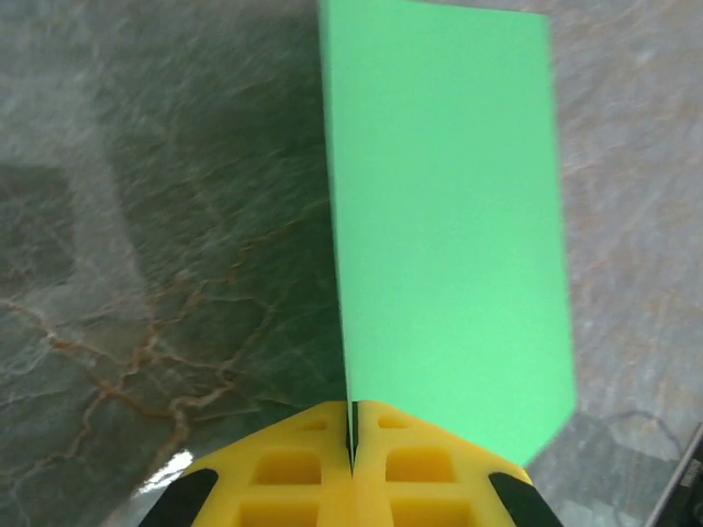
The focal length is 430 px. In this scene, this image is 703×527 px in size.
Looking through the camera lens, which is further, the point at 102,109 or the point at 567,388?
the point at 567,388

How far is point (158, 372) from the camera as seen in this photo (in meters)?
0.090

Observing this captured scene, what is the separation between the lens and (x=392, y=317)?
0.439 ft

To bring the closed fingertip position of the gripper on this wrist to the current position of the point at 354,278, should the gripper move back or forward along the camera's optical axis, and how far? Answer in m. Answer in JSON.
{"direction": "forward", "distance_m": 0.029}

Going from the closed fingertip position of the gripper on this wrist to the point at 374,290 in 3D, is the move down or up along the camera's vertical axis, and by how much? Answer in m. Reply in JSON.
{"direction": "up", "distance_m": 0.027}

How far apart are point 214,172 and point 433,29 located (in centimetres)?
9.1

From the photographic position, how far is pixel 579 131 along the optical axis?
0.210m

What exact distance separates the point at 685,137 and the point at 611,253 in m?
0.163

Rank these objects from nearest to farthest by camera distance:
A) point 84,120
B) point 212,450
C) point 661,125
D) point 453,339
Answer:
point 84,120 → point 212,450 → point 453,339 → point 661,125

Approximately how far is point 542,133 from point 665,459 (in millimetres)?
322

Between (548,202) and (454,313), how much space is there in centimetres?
8.1

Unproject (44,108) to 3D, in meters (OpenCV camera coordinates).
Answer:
(-0.053, -0.027, 0.075)

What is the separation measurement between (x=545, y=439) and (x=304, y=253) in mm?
169

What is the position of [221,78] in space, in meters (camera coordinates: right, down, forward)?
(-0.028, -0.041, 0.095)

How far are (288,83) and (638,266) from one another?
0.888 feet

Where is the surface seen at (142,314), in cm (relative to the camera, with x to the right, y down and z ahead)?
(-4.2, 1.0, 8.8)

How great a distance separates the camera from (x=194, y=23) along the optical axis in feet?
0.297

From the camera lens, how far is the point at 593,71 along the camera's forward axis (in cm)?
21.7

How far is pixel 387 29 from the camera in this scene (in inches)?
4.98

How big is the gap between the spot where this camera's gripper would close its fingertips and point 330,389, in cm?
2.7

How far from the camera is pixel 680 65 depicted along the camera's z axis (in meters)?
0.308

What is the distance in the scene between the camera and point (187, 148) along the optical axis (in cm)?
9.1

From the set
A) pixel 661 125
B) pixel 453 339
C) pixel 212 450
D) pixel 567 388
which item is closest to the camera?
pixel 212 450

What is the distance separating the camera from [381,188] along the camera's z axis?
0.419ft

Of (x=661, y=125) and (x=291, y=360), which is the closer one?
(x=291, y=360)

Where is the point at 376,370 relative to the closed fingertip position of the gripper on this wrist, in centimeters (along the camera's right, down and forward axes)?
(0.8, -0.3, 3.6)
